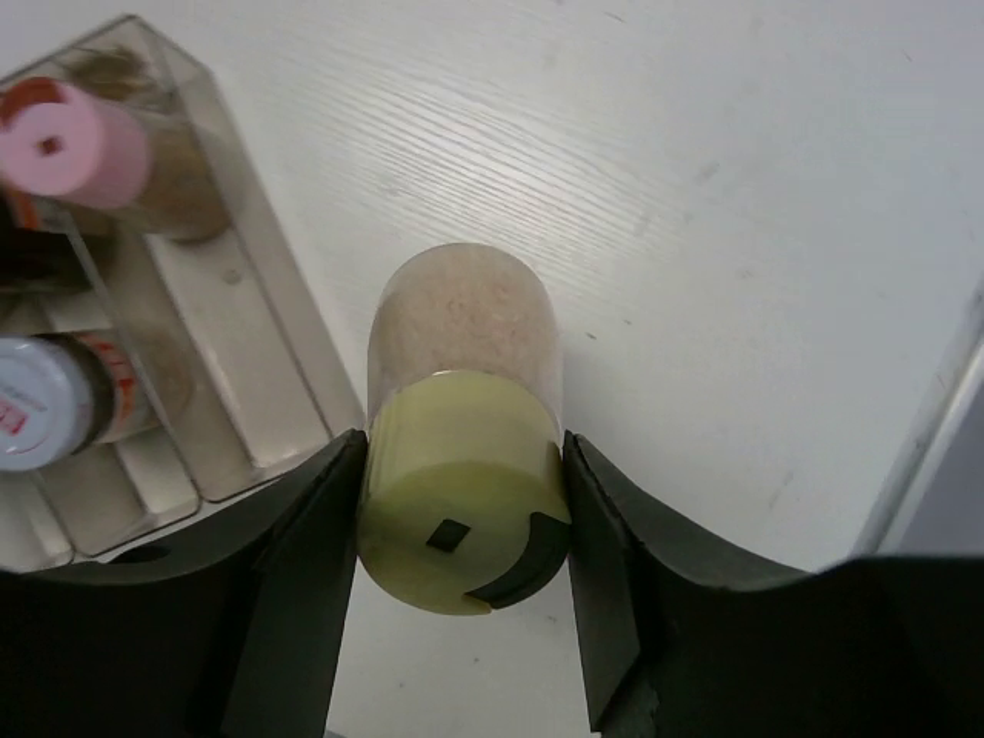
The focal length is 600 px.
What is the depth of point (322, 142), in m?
0.340
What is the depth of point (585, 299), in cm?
34.4
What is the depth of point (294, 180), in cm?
34.4
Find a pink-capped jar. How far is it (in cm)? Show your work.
Position in the image: (73, 146)
Edge pixels: (99, 209), (131, 111)
Size in the image = √((131 − 99)² + (209 − 111)²) = 103 px
Actual size ≈ 4.4 cm
Distance from the camera = focal length × actual size / size in the image = 600 × 4.4 / 103 = 25.6 cm
